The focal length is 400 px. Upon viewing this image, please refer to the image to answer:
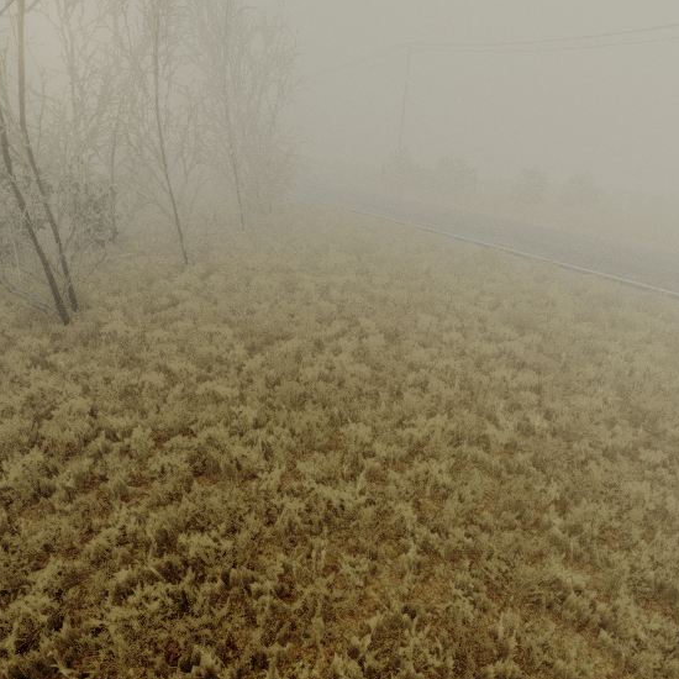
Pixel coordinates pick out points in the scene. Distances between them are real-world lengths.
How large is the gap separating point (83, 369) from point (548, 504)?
9234 mm

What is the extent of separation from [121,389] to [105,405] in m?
0.59

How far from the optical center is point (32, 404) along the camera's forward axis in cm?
765

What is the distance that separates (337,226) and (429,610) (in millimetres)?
19093

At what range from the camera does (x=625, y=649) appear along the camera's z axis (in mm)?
3936

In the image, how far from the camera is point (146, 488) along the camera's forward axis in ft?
20.0

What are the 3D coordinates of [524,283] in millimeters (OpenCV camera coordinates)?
(6585, -1996, 13878)

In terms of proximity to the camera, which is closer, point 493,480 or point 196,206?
point 493,480

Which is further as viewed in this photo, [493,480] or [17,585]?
[493,480]

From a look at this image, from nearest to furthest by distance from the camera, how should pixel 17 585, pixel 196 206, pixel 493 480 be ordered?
1. pixel 17 585
2. pixel 493 480
3. pixel 196 206

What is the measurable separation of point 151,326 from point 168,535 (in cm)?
613

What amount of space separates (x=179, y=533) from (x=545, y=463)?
5.63m

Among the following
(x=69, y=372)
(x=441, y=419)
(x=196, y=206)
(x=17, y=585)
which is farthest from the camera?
(x=196, y=206)

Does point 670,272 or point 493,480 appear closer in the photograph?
point 493,480

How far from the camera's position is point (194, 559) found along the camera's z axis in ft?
16.1

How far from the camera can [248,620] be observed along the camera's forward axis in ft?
14.4

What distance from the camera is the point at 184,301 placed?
12.4 meters

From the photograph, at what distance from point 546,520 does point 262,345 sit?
737 centimetres

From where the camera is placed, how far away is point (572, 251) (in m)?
18.2

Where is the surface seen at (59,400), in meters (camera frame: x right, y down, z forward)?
(-5.16, 1.14, 7.50)
